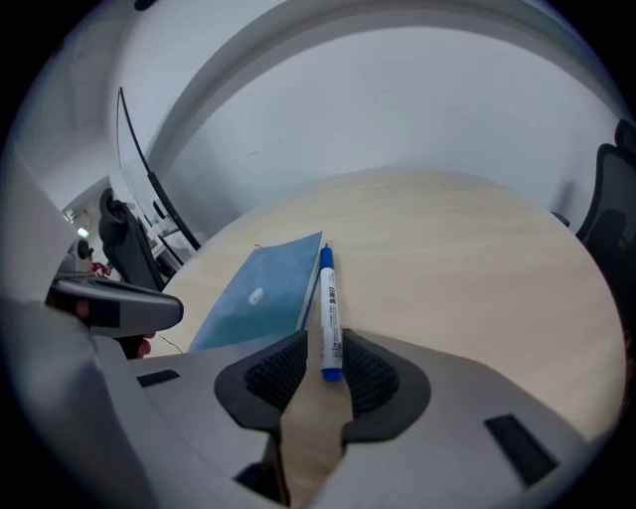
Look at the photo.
Give me the range from the camera to the marker pen at [327, 308].
132mm
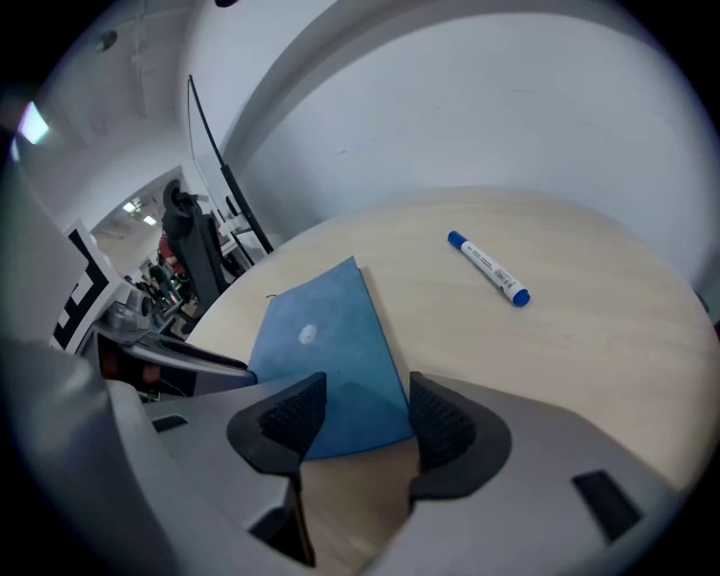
Give me the range from the camera to the notebook at [321, 338].
147mm
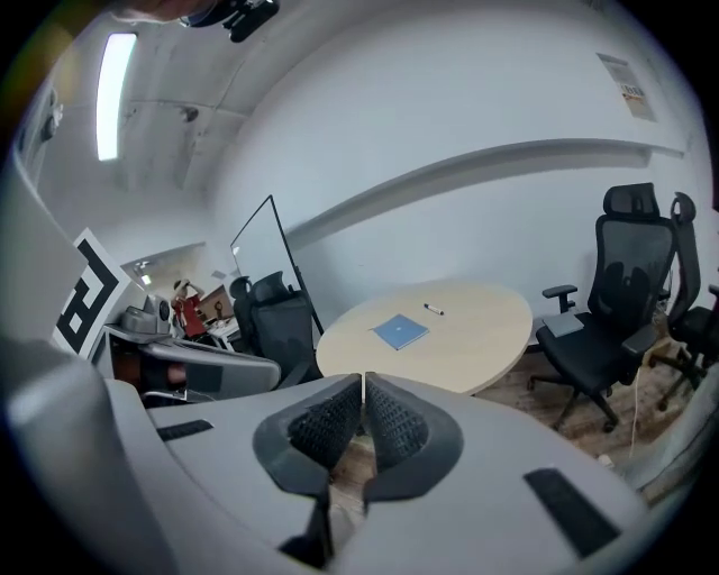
Give me the range from the camera to the notebook at [400, 330].
692mm
